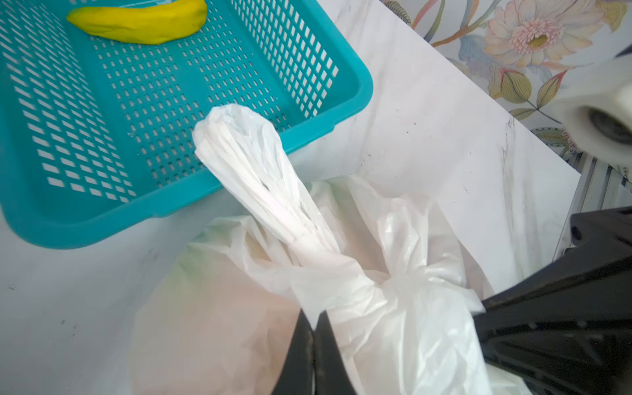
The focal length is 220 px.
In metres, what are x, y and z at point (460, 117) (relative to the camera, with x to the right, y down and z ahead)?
(0.243, -0.114, 0.363)

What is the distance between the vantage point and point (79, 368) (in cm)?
18.2

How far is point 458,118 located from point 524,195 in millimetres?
146

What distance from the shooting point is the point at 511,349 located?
0.106 meters

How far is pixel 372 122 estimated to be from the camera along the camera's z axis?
12.75 inches

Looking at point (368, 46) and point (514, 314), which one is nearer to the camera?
point (514, 314)

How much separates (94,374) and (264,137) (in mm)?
236

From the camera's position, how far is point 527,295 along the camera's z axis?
0.342ft

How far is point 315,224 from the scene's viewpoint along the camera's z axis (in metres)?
0.125

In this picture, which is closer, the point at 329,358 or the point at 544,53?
the point at 329,358

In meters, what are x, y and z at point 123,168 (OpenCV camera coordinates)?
(-0.191, -0.022, 0.223)

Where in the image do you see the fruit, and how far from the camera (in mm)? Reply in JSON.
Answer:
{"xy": [151, 24], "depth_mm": 268}

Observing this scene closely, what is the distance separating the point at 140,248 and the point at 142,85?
0.609ft

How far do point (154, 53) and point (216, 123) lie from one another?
0.272 m

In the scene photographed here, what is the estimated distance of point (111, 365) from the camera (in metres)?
0.187

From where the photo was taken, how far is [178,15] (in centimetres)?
27.8

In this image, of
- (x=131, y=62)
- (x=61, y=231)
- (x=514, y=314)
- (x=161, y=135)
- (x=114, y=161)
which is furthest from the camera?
(x=131, y=62)

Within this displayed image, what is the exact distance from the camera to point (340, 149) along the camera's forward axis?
0.298 meters
